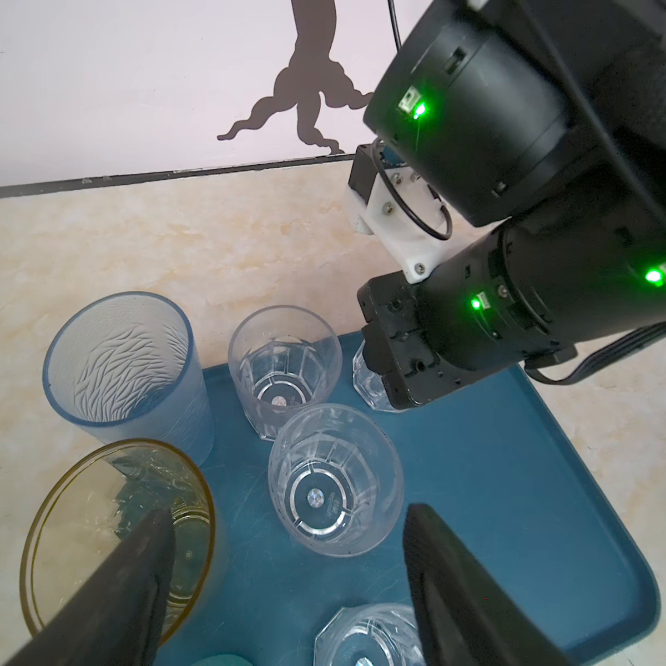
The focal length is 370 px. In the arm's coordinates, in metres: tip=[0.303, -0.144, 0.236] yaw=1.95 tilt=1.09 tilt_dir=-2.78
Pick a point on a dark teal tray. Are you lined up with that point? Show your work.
Dark teal tray: at (492, 463)
Where the gripper would land if lowered straight down: (274, 580)
Error right in the image ≈ 0.190 m
Error up in the image ≈ 0.077 m
Image right, in the arm's axes = (cos(yaw), sin(yaw)) = (cos(1.95), sin(1.95)) = (-0.370, 0.929)
Image up, in the arm's axes = (-sin(yaw), cos(yaw)) = (-0.929, -0.370)
Move = error right * image right + error up * image up = 0.190 * (-0.370, 0.929) + 0.077 * (-0.929, -0.370) = (-0.142, 0.148) m
Goal = tip + move = (0.303, -0.144) + (-0.142, 0.148) = (0.161, 0.004) m
Distance to move = sqrt((-0.142)^2 + 0.148^2) = 0.205 m
Lined up (within 0.02 m)? 0.205 >= 0.02, so no
